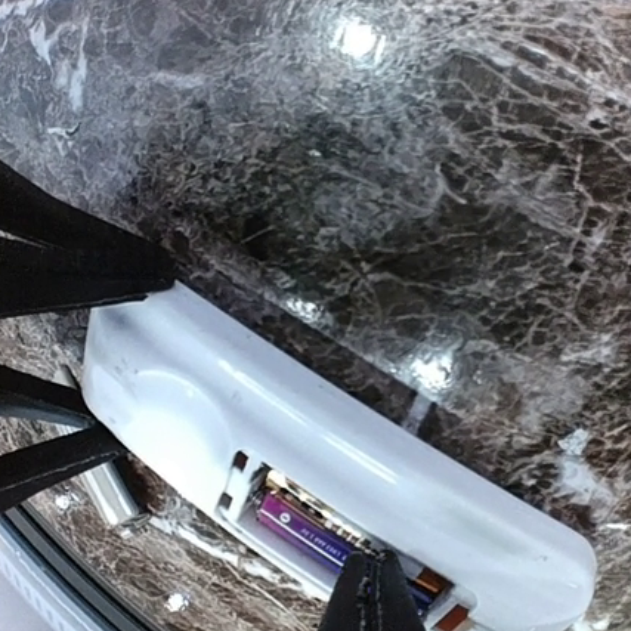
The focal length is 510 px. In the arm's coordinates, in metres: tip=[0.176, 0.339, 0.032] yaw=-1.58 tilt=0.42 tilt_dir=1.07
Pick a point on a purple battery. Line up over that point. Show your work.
Purple battery: at (280, 516)
Where the gripper would land: (402, 516)
Gap right in the image ≈ -0.021 m
Gap up in the image ≈ 0.007 m
Image right, in the arm's axes = (cos(yaw), sin(yaw)) = (cos(-1.58), sin(-1.58)) = (-0.009, -1.000)
Image up, in the arm's axes = (-sin(yaw), cos(yaw)) = (1.000, -0.009)
Move = gap right × image right + gap up × image up = -0.021 × (-0.009, -1.000) + 0.007 × (1.000, -0.009) = (0.007, 0.021) m
Target = tip + move = (0.176, 0.339) + (0.007, 0.021) = (0.183, 0.360) m
Length of the move = √(0.007² + 0.021²) = 0.022 m
Lined up before the move (within 0.02 m)? 0.022 ≥ 0.02, so no
